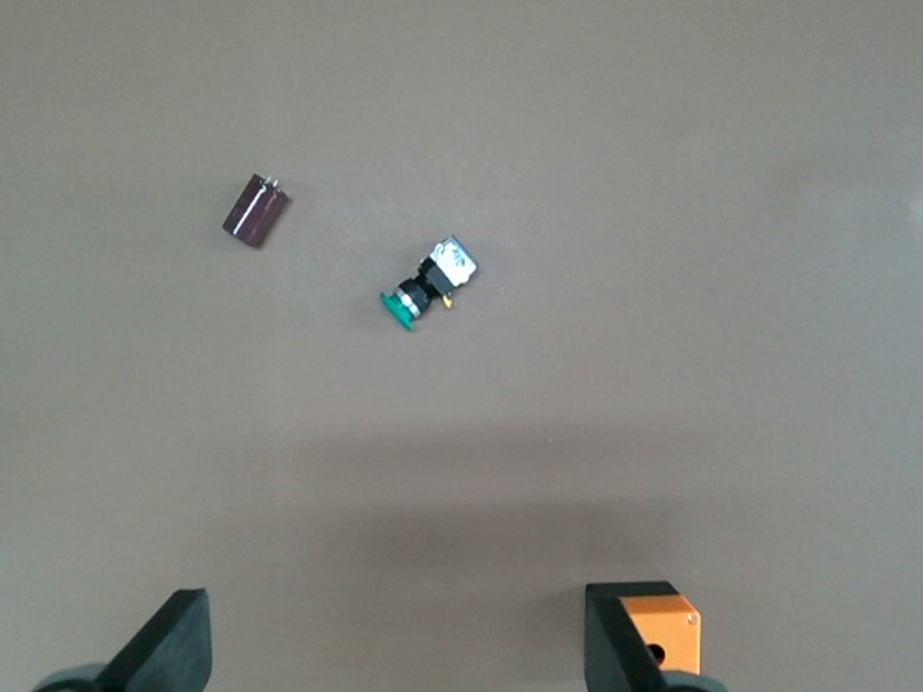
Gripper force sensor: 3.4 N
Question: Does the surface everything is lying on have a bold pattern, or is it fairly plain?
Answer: It is fairly plain, with just some soft shadows and faint variations in tone.

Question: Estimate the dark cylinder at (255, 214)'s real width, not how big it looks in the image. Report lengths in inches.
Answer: approx. 1.3 inches

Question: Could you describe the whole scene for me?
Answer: Two small parts lie on a plain grey-brown surface: a dark brownish cylinder with metal terminals at one end, and a push-button-like component with a green cap. The tips of a gripper reach in from the bottom of the view, and soft shadows fall across the surface.

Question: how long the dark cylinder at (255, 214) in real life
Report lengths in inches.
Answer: approx. 2.2 inches

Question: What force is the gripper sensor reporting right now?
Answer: 3.4 N

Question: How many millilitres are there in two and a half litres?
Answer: There are 2,500 millilitres in two and a half litres.

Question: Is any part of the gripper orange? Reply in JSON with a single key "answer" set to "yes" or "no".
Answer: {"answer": "yes"}

